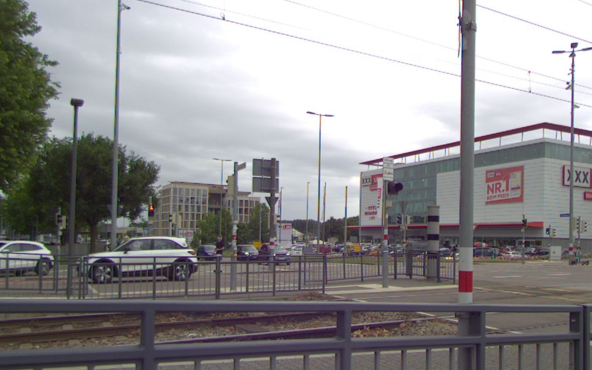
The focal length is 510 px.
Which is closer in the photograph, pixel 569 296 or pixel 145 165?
pixel 569 296

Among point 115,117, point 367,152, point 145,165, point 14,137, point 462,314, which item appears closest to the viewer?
point 462,314

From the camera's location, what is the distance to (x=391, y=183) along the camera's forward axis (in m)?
14.8

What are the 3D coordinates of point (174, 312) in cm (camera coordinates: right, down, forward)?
(-236, 239, 987)

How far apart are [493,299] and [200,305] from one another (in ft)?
21.1

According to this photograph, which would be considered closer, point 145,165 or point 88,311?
point 88,311

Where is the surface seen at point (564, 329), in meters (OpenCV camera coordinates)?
(4.13, 2.13, 7.53)

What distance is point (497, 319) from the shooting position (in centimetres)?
857

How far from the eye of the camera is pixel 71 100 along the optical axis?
13.0 m

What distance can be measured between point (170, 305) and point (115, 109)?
1665 centimetres

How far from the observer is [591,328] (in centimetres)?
765

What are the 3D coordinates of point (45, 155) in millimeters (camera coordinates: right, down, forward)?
(-21969, -2362, 46304)

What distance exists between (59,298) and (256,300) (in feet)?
13.6

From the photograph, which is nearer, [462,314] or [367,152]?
[462,314]

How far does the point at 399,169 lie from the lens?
1503 centimetres

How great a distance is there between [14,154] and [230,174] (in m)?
18.0

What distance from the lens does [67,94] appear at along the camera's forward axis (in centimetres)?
1270

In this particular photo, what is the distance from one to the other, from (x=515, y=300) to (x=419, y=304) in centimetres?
241

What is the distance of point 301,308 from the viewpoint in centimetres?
997

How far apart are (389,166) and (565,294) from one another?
226 inches

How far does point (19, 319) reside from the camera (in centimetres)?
881

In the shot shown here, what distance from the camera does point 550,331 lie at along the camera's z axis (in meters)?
7.41

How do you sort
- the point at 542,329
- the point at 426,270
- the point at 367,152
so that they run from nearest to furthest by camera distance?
the point at 542,329 < the point at 367,152 < the point at 426,270
